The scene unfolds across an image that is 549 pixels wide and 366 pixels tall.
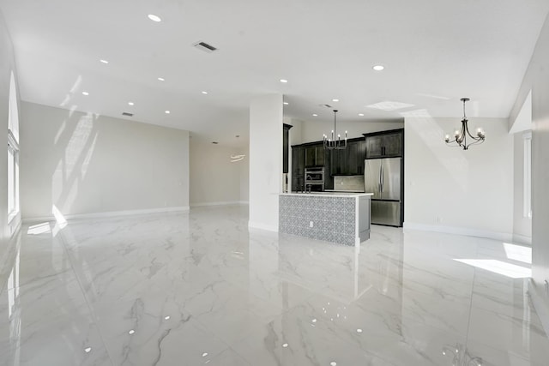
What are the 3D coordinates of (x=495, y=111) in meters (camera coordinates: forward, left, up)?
(5.31, -4.41, 1.44)

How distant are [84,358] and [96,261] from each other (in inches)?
96.5

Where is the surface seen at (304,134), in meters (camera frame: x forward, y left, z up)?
(9.51, -1.06, 1.75)

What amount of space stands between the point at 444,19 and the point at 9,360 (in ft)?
14.7

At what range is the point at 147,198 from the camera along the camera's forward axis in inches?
371

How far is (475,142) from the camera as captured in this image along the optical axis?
230 inches

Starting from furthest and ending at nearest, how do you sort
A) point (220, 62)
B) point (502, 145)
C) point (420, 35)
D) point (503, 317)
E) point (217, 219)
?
point (217, 219) > point (502, 145) > point (220, 62) > point (420, 35) > point (503, 317)

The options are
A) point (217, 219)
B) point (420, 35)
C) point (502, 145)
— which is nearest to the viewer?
point (420, 35)

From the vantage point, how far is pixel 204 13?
300 cm

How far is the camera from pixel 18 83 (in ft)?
19.9

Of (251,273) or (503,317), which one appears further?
(251,273)

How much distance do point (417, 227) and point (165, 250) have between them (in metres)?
5.80

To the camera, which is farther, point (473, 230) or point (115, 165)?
point (115, 165)

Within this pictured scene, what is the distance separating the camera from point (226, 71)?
4762 millimetres

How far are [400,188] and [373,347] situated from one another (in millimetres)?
5804

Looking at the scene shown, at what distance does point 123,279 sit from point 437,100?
6.02 meters

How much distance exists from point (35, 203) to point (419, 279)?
363 inches

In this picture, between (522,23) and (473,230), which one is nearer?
(522,23)

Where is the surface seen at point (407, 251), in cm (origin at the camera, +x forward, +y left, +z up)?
(453, -226, -117)

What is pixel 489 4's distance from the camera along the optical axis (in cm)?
239

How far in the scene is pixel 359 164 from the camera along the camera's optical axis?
7938mm

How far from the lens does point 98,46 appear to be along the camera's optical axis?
418cm

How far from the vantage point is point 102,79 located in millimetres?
5961
